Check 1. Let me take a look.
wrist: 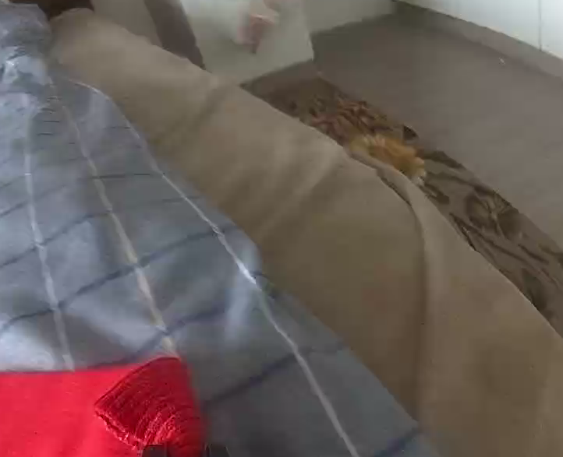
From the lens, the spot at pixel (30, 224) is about 26.8 cm away.
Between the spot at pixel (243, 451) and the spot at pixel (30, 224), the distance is 20.1 cm.
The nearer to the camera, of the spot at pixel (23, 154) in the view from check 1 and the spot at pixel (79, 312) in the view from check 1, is the spot at pixel (79, 312) in the view from check 1.
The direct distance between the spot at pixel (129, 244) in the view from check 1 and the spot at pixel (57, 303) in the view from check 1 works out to 5.0 cm.
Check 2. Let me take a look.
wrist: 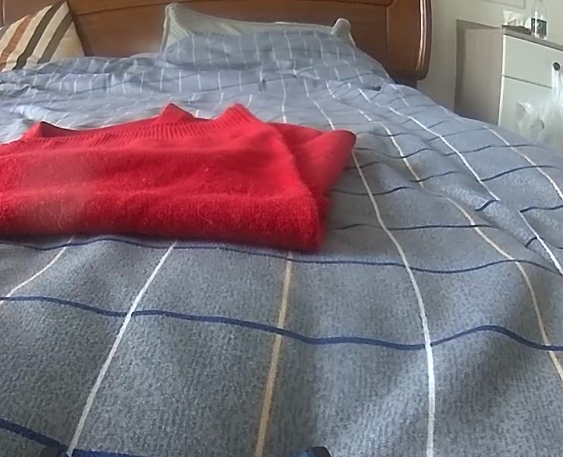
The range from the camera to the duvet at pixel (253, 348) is 13.6 cm.
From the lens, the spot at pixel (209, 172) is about 23.6 cm away.
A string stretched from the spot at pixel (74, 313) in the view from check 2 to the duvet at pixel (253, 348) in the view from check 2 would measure 5.9 cm.
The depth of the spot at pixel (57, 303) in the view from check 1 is 22.1 cm.
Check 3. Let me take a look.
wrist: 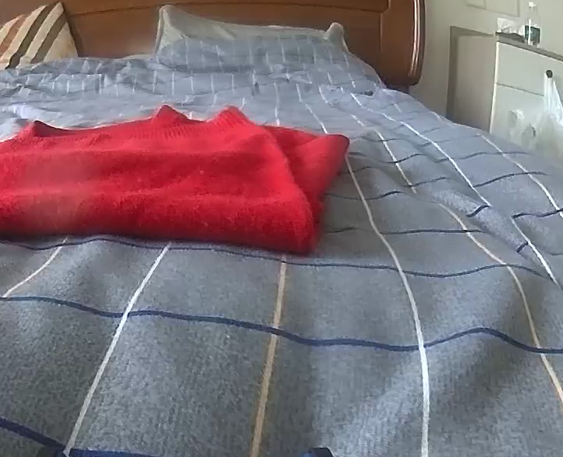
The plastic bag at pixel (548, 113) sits 141.1 cm from the camera.
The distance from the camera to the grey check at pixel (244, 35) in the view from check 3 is 152.8 cm.
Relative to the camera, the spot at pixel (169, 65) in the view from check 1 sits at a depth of 65.6 cm.
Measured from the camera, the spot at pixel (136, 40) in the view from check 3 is 166.5 cm away.
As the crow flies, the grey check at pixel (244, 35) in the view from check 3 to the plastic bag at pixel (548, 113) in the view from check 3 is 103.1 cm.
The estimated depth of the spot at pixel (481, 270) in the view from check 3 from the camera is 19.5 cm.
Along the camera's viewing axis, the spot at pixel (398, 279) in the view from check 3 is 18.3 cm out.
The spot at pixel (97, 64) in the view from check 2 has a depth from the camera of 131.8 cm.
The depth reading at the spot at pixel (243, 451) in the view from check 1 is 15.1 cm.
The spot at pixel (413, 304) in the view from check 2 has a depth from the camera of 16.0 cm.
